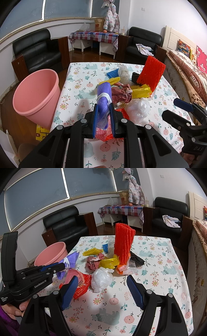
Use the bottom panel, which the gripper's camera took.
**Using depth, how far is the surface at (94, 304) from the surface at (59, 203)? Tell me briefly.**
From the surface at (94, 304) to the surface at (59, 203) it is 191.6 cm.

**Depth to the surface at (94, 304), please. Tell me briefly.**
The z-distance from the camera to the surface at (94, 304) is 17.2 cm.

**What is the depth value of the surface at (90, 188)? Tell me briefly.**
The surface at (90, 188) appears at a camera distance of 150.8 cm.

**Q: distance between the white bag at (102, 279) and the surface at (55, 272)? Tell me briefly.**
From the white bag at (102, 279) to the surface at (55, 272) it is 10.7 cm.

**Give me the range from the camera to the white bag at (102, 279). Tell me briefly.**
The white bag at (102, 279) appears at a camera distance of 17.5 cm.

